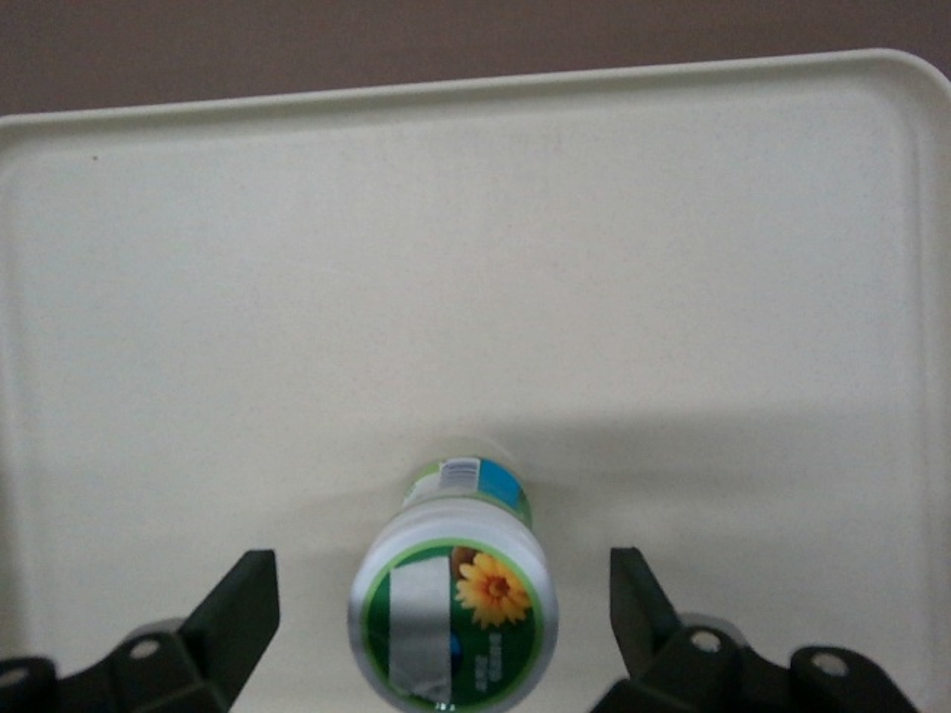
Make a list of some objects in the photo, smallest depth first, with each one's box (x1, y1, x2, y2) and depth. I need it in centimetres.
- white plastic bottle: [348, 458, 557, 713]; 14.5 cm
- white tray: [0, 52, 951, 713]; 22.5 cm

